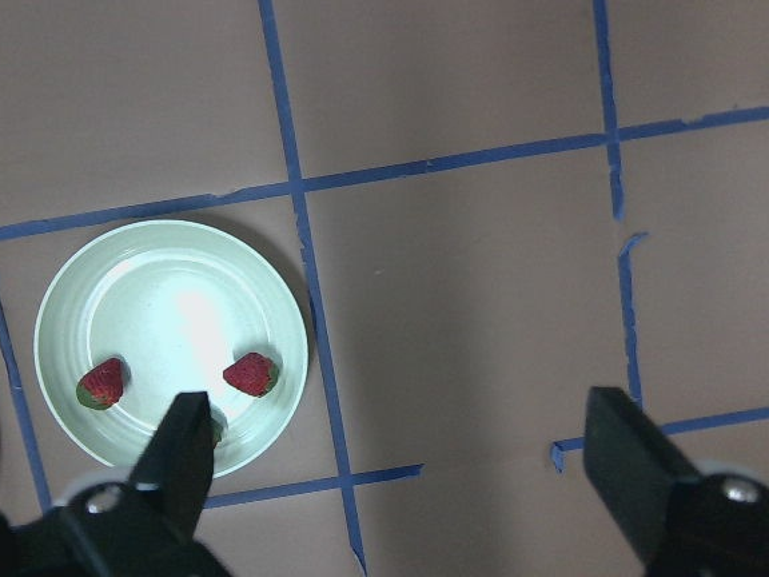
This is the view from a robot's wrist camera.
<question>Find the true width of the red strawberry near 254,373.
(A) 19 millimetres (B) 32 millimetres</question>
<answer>(B)</answer>
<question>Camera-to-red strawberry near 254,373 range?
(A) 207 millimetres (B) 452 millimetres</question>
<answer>(B)</answer>
